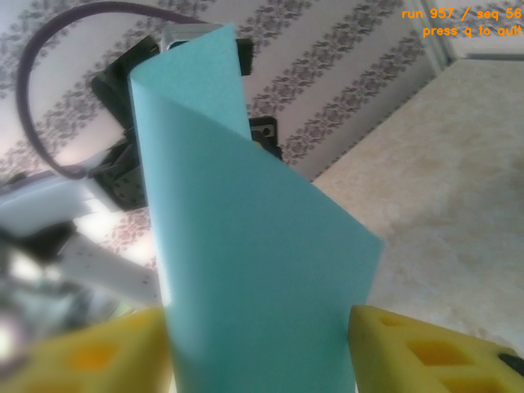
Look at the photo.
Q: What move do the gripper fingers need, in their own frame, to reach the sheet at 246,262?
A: left 0.2 inches, then up 1.0 inches, then back 0.3 inches
